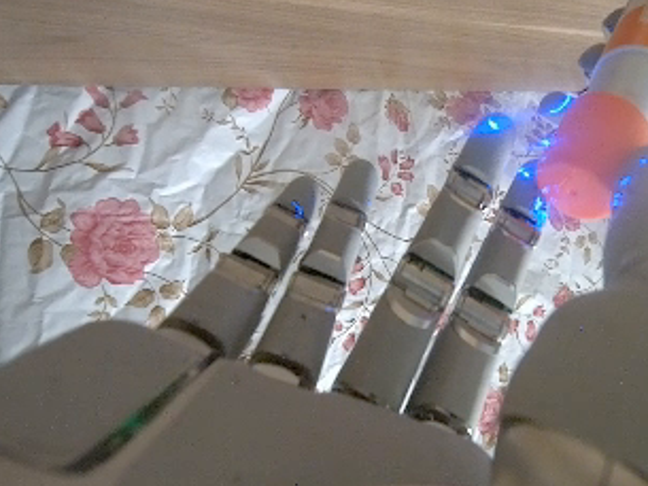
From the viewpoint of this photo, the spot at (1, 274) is 47.7 centimetres away.
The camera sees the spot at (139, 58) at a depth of 46.9 centimetres.
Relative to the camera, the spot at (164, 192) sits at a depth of 52.6 centimetres.
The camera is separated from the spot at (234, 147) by 55.8 centimetres.
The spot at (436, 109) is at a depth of 64.0 centimetres.
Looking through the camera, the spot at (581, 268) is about 64.1 centimetres away.
